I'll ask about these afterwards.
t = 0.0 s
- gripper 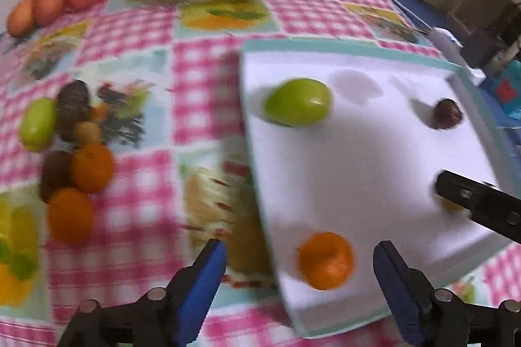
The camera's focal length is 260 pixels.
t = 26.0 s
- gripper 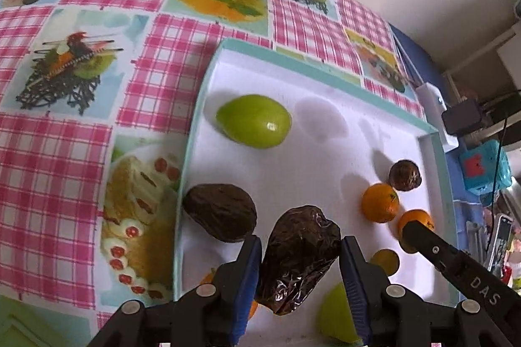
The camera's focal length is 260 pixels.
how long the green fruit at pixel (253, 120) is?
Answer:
5.2 cm.
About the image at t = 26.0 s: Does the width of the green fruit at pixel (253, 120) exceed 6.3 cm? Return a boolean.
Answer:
False
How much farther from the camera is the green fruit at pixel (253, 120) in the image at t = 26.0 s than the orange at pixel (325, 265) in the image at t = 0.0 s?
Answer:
2.5 cm.
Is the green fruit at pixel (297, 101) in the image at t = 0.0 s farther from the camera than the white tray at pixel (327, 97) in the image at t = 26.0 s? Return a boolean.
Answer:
False
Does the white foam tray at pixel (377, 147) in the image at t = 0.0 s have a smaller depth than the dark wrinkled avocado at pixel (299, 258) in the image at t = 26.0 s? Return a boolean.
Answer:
False
